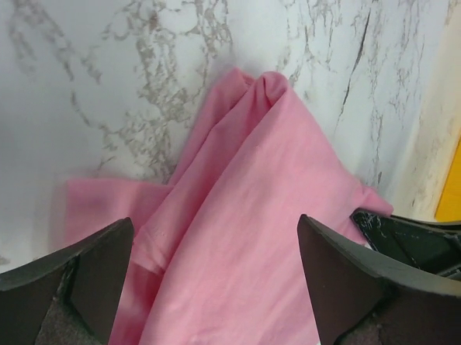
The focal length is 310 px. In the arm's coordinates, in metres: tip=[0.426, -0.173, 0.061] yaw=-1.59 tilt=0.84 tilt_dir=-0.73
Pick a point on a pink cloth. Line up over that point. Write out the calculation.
Pink cloth: pixel (215, 298)
Spot straight below the gripper: (179, 206)
Error right in the picture ≈ 0.019 m
Error up in the picture ≈ -0.066 m
Picture right, in the arm's axes = (cos(yaw), sin(yaw)) = (cos(-1.59), sin(-1.59)) = (-0.019, -1.000)
Picture up, in the arm's axes = (-sin(yaw), cos(yaw)) = (1.000, -0.019)
Move = error right * picture right + error up * picture up = 0.019 * (-0.019, -1.000) + (-0.066) * (1.000, -0.019) = (-0.066, -0.018) m
Goal = tip + move = (0.426, -0.173) + (-0.066, -0.018) = (0.360, -0.191) m
Length of the move = sqrt((-0.066)^2 + (-0.018)^2) = 0.068 m
Lined up before moving (within 0.02 m)? 0.068 >= 0.02, so no
